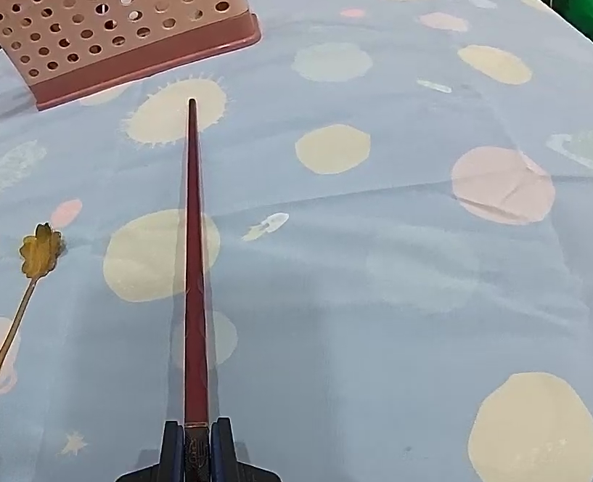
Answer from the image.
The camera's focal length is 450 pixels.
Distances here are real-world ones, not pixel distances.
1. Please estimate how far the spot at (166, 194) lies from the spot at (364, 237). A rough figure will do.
Roughly 10 cm in a straight line.
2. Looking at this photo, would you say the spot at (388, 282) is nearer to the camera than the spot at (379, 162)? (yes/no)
Yes
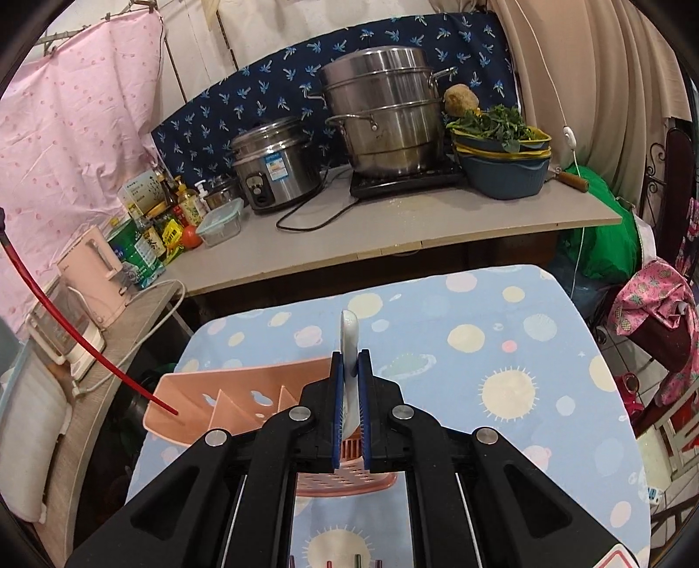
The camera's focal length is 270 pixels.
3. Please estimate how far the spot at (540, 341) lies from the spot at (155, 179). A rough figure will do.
Roughly 137 cm in a straight line.
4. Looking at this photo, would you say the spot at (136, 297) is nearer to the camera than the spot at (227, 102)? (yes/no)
Yes
